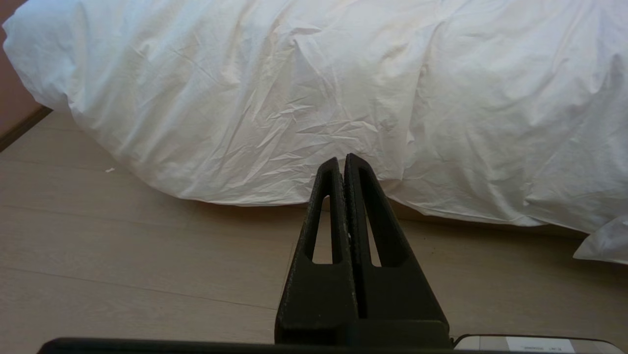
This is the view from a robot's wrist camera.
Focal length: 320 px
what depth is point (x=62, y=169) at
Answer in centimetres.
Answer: About 118.5cm.
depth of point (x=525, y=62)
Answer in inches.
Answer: About 21.2in.
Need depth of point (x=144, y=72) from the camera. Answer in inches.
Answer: About 25.5in.
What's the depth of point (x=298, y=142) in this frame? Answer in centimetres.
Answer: About 65.1cm.
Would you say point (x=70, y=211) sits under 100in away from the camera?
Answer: Yes.
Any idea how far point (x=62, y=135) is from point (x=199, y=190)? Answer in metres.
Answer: About 1.008m.
